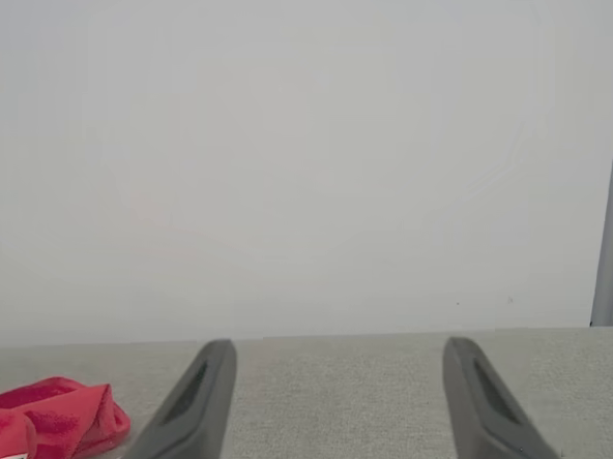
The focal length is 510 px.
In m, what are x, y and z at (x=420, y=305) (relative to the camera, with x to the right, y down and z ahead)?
(0.145, 0.097, 0.637)

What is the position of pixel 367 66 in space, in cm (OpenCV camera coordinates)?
(6.5, -17.2, 55.5)

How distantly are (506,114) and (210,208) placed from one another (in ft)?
1.153

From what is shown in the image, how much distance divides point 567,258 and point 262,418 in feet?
1.407

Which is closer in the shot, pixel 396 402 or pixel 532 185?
pixel 396 402

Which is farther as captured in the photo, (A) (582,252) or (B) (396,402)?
(A) (582,252)

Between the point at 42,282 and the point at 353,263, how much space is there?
15.79 inches

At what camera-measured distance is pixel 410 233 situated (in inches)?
23.97

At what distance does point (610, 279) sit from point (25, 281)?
743 mm

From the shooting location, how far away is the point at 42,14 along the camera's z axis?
22.36 inches

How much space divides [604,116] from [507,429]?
57.5 centimetres

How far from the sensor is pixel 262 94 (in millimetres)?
573

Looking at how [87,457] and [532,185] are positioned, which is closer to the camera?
[87,457]

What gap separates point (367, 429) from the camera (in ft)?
1.134

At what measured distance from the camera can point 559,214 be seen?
58.6 centimetres

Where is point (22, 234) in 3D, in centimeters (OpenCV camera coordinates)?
(-35.3, 0.7, 65.2)

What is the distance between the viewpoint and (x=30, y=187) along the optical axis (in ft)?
2.068

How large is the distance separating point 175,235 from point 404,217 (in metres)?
0.277

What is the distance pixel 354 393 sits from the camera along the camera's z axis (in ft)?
1.273

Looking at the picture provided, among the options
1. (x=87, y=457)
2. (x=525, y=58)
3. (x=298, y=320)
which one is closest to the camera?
(x=87, y=457)

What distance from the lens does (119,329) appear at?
68.5 centimetres

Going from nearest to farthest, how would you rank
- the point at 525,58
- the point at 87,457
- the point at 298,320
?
the point at 87,457, the point at 525,58, the point at 298,320

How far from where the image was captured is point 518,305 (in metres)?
0.626
